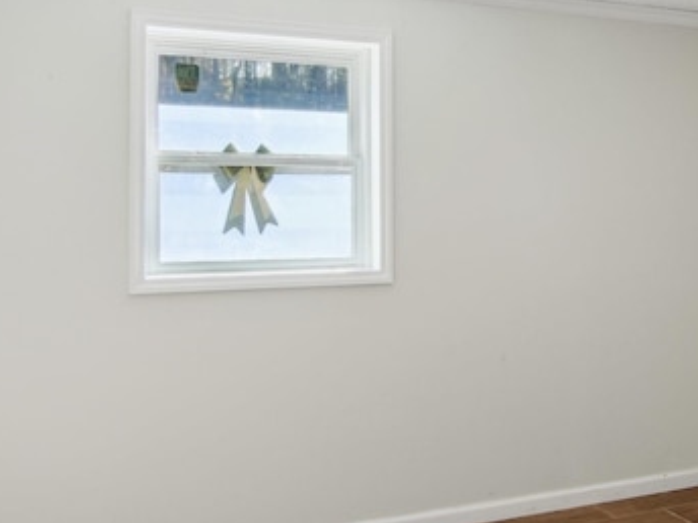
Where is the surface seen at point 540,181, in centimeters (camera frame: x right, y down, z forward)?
(90, -38, 400)

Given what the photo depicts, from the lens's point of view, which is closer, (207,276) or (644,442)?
(207,276)

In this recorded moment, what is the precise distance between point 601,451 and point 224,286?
2.00 m

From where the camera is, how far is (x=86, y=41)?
3.35 meters

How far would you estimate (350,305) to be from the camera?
374cm

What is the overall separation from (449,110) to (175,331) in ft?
4.94

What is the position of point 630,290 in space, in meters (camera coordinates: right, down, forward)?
(1.39, 0.15, 4.18)

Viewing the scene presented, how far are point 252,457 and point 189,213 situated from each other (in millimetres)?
1026

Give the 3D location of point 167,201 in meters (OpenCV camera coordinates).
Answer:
(-0.74, -0.25, 3.63)

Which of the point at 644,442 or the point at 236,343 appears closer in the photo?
the point at 236,343

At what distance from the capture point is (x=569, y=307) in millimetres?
4078

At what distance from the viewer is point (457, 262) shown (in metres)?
3.88

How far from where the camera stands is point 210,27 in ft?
11.4

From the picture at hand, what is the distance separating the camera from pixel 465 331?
12.8 ft

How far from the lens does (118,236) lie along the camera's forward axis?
11.2 feet

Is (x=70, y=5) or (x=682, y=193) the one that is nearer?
(x=70, y=5)

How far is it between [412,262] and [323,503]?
1.08 meters

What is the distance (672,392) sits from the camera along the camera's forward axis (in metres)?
4.28

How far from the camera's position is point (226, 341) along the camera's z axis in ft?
11.8

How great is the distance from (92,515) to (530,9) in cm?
283

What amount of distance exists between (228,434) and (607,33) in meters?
2.55
